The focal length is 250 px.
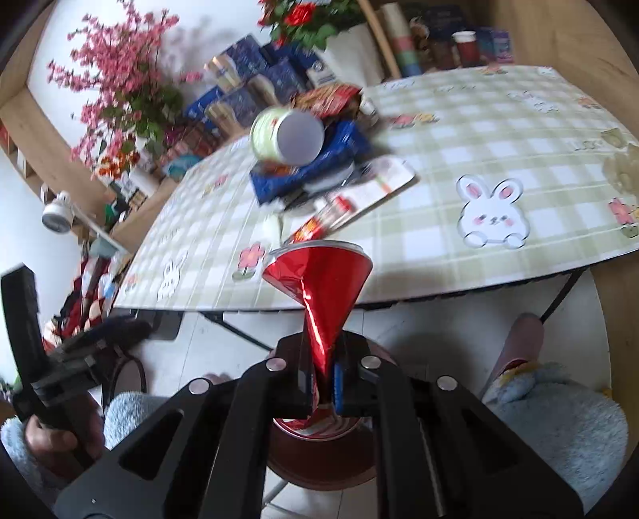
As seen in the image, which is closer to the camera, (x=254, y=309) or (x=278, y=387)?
(x=278, y=387)

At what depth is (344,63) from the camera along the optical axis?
499 mm

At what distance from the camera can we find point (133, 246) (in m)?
1.380

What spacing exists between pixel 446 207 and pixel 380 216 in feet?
0.228

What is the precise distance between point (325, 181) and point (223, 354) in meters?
0.852

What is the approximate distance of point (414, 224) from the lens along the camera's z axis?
8.77 inches

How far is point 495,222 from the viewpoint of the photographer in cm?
18.2

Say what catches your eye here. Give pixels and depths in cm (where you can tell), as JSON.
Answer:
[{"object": "crushed red soda can", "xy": [320, 288], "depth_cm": 9.6}, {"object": "bin", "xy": [320, 471]}]

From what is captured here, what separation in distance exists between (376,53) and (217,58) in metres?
0.555

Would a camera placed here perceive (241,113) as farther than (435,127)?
Yes

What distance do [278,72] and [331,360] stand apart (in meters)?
0.920

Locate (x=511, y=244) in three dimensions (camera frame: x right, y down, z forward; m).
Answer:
(0.165, -0.010, 0.164)

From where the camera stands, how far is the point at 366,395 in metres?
0.066

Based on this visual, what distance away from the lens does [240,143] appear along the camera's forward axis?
633 mm

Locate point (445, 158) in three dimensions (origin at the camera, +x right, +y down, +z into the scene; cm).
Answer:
(15.2, -11.8, 25.4)

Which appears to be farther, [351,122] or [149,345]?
[149,345]

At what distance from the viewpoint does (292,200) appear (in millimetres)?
284

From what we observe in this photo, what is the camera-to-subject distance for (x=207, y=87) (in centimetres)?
86.4
